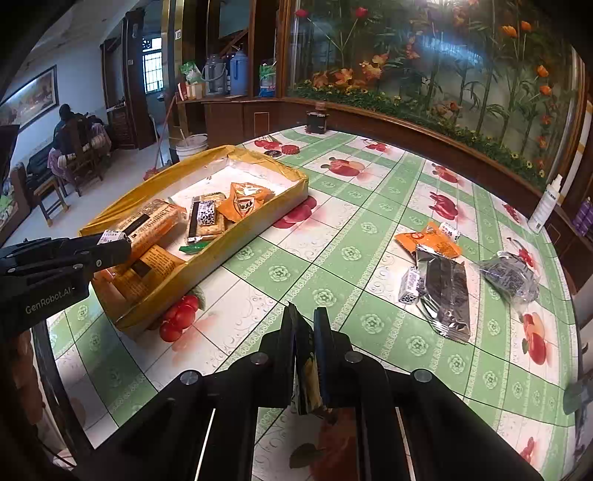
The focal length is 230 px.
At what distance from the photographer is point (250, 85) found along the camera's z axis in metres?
1.224

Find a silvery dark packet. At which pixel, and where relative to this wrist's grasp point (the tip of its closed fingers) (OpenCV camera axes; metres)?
(445,292), offset (0.138, 0.000, 0.061)

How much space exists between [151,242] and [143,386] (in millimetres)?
151

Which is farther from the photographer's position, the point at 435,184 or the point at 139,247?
the point at 435,184

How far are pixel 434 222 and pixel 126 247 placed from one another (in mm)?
388

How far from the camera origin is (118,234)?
0.465ft

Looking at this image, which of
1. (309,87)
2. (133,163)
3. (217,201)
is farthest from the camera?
(133,163)

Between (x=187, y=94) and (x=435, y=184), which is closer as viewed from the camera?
(x=435, y=184)

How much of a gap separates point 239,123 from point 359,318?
1532 mm

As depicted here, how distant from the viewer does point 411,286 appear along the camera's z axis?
200 mm

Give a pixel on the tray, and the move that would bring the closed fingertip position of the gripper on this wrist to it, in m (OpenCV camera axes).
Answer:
[259, 225], offset (-0.049, -0.069, 0.124)

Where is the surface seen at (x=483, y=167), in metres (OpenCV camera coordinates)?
(0.948, -0.459, 0.855)

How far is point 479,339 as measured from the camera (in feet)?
0.584

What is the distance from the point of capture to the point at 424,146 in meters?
0.984

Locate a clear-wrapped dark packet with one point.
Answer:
(512, 277)

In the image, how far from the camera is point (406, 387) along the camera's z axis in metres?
0.063

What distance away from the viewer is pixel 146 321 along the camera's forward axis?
165 mm

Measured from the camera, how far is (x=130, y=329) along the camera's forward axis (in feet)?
0.493

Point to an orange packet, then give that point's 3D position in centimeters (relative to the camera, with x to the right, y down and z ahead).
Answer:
[430,240], at (15.5, -1.7, 24.6)

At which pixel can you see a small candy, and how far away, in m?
(410, 285), 0.202 m

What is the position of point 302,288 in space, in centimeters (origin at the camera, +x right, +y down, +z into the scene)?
(0.0, 3.2, 21.8)

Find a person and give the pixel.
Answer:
[70, 125]

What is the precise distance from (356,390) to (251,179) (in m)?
0.347
